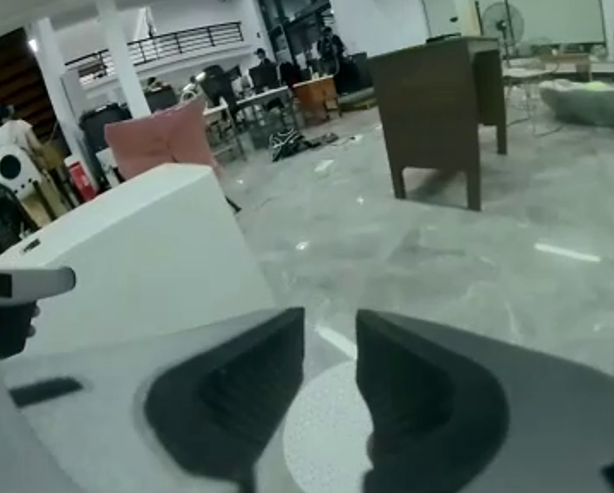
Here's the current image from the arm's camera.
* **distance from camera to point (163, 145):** 1.3 m
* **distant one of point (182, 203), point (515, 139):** point (515, 139)
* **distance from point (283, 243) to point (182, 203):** 0.7 m
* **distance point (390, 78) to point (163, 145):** 1.3 m
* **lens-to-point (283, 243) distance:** 1.3 m
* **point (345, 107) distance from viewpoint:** 4.5 m
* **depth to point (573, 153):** 1.1 m
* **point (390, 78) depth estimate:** 0.9 m
